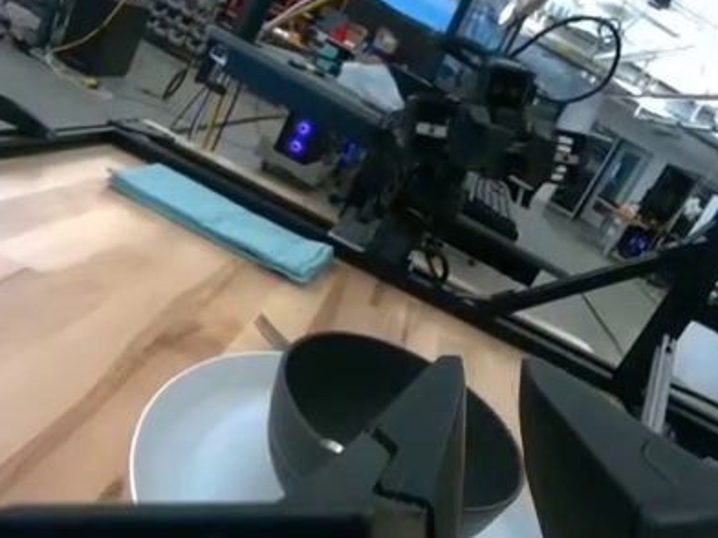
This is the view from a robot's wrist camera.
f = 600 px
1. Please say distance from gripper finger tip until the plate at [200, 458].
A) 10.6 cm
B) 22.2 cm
B)
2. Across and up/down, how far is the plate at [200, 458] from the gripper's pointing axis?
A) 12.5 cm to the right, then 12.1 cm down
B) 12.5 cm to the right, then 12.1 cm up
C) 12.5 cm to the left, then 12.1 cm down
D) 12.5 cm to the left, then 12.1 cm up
C)
